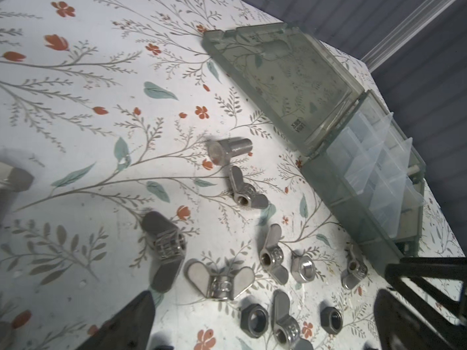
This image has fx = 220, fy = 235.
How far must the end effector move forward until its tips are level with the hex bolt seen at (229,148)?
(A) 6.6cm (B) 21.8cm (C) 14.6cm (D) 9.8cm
C
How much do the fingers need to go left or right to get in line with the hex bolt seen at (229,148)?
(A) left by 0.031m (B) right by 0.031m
A
